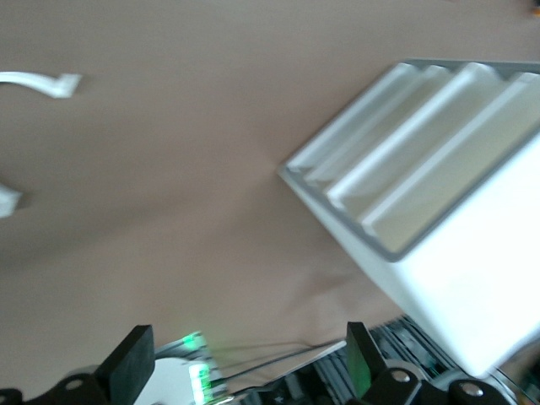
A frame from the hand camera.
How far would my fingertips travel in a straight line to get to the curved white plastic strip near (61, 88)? 0.372 m away.
